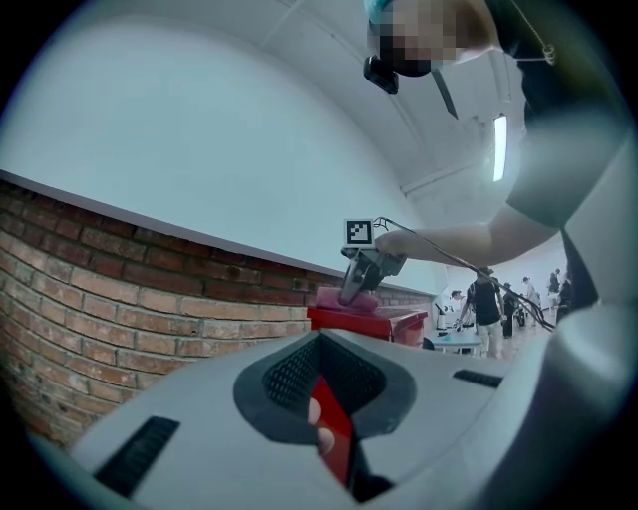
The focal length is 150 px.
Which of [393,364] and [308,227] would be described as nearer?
[393,364]

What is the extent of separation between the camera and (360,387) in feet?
0.219

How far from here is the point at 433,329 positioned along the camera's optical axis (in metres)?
2.104

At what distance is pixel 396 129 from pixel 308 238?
2011mm

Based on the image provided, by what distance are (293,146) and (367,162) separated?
868 mm

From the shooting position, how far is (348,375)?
0.077 m

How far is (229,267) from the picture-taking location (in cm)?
42.9

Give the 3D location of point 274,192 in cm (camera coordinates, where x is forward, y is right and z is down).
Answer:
(43.0, -13.9, -18.8)

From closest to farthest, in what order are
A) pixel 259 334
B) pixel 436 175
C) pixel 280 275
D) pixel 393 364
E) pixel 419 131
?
1. pixel 393 364
2. pixel 259 334
3. pixel 280 275
4. pixel 419 131
5. pixel 436 175

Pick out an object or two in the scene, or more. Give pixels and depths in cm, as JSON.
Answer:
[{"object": "box", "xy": [371, 322], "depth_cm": 22.4}]

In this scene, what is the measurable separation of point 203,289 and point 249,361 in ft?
1.385

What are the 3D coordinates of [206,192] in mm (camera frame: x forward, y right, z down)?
(290, -266, -144)

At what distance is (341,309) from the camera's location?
1.066 feet

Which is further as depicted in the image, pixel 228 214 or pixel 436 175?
pixel 436 175

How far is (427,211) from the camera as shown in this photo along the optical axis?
2517 mm

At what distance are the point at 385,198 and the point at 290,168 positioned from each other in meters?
0.995

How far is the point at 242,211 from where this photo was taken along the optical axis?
34.8cm

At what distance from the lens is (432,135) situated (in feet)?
4.609
